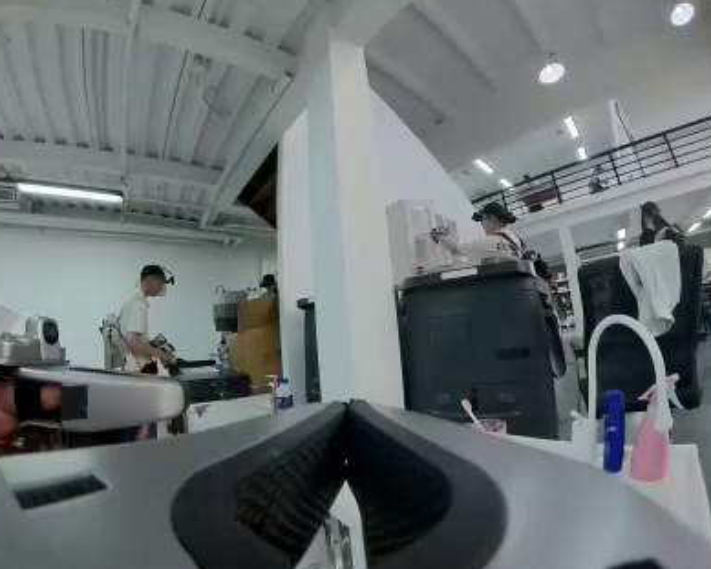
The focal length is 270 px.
Out of the point at (191, 246) and the point at (174, 203), the one further from the camera is the point at (191, 246).
Comparing the point at (304, 366) and the point at (587, 182), the smaller distance from the camera belongs to the point at (304, 366).
Ranking the point at (134, 161) and the point at (465, 150) by depth, the farther comes out as the point at (465, 150).
The photo places the point at (565, 88) at a depth of 397cm.
The distance separating the point at (587, 182) and the point at (191, 246) is roughly 725cm.
